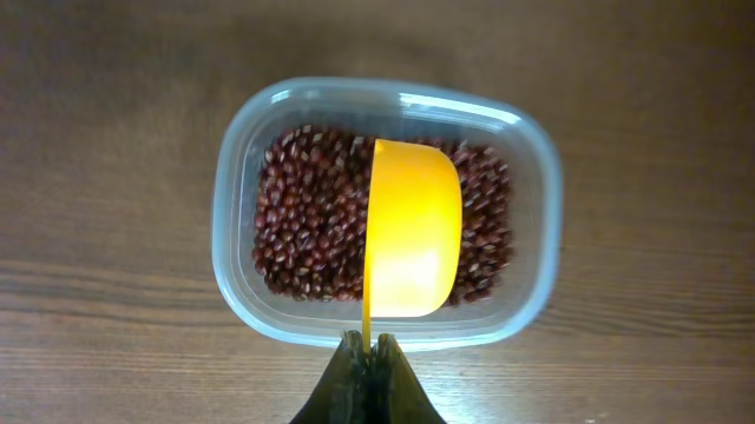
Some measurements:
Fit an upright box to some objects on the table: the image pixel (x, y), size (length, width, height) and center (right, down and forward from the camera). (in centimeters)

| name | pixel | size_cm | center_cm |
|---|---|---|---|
| clear plastic container | [389, 110] | [15.9, 11.9, 7.5] | [0.4, 0.1, 20.8] |

